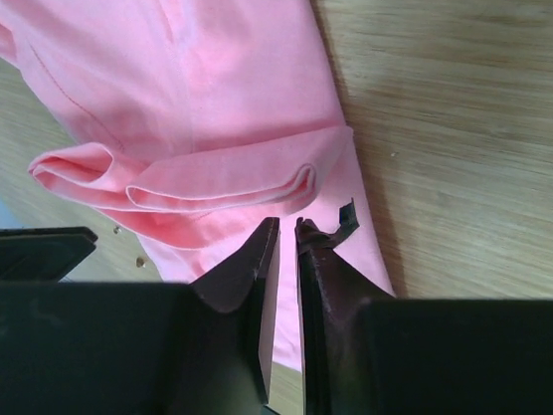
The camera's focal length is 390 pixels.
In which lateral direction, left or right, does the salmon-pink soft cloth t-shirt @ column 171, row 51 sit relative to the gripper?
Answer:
Left
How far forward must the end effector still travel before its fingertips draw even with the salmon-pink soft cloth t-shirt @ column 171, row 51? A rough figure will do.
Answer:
About 6 cm
